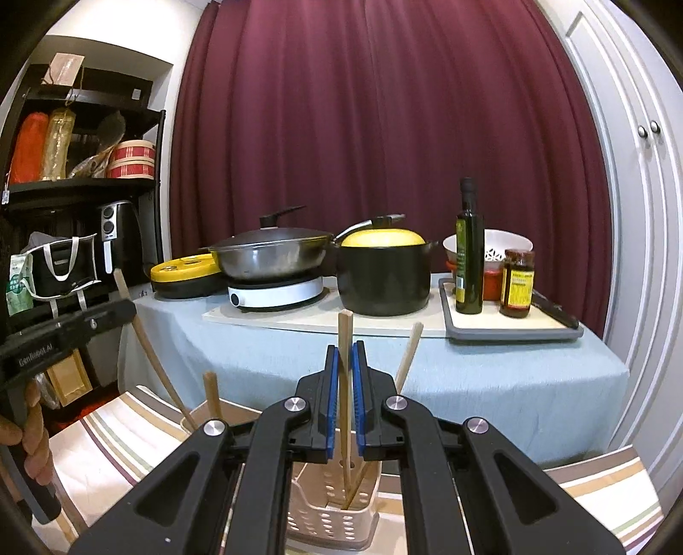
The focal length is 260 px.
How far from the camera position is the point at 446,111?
0.699 m

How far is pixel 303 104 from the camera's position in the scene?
0.836 metres

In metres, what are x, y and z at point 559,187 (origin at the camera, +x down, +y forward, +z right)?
(-0.316, 0.568, 0.677)

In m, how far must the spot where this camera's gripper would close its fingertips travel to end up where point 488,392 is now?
0.324

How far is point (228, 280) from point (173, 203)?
0.714 m

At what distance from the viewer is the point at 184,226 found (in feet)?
3.349

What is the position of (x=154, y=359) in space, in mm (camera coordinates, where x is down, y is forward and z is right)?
(62, 178, -166)

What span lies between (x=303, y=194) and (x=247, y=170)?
0.261 metres

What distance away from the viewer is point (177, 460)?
0.048 m

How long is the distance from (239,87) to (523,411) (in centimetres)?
145.3

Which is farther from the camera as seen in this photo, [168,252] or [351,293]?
[168,252]

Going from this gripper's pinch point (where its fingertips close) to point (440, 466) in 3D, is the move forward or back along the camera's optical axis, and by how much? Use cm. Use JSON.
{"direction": "back", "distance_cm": 7.9}

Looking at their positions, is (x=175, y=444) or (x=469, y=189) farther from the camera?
(x=469, y=189)

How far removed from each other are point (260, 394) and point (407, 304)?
0.354 meters

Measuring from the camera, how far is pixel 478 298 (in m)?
0.471

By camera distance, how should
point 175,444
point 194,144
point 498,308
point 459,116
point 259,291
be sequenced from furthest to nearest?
point 194,144 → point 459,116 → point 259,291 → point 498,308 → point 175,444

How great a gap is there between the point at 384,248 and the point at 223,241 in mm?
385

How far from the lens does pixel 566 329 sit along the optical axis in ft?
1.140

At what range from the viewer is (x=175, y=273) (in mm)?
614

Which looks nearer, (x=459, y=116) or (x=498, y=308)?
(x=498, y=308)

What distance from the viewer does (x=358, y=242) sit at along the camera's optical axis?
0.536 meters

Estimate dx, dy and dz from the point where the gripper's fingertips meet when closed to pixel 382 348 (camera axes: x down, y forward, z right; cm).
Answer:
(7.0, 32.5, 6.5)

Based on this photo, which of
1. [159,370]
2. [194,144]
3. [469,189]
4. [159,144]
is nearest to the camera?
[159,370]

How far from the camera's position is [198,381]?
0.530 metres

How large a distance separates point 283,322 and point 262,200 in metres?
0.627

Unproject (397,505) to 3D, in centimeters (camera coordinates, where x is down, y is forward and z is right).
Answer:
(26.2, 23.0, 6.3)

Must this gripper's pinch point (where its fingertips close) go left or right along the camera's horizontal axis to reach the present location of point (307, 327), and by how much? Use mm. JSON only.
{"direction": "left", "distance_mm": 79}
